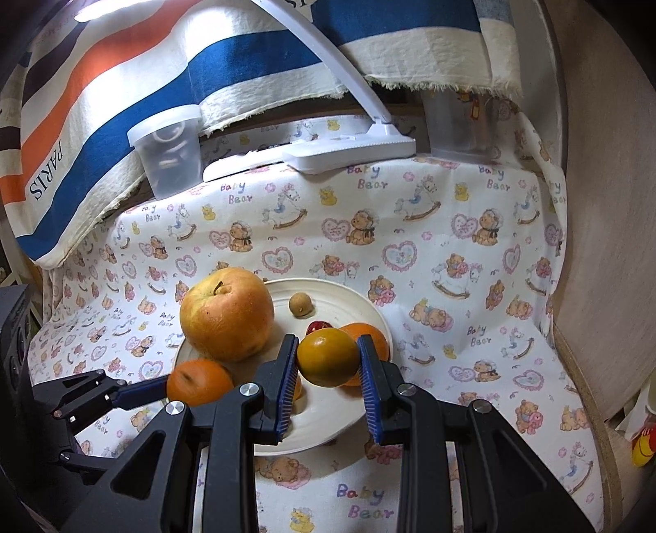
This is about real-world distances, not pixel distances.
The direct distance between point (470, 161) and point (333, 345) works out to 8.7 inches.
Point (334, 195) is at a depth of 8.8 inches.
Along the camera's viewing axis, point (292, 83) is 9.6 inches out.
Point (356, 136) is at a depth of 8.9 inches.
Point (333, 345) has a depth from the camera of 4.0 inches.
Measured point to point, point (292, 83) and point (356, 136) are 4.9 inches apart.
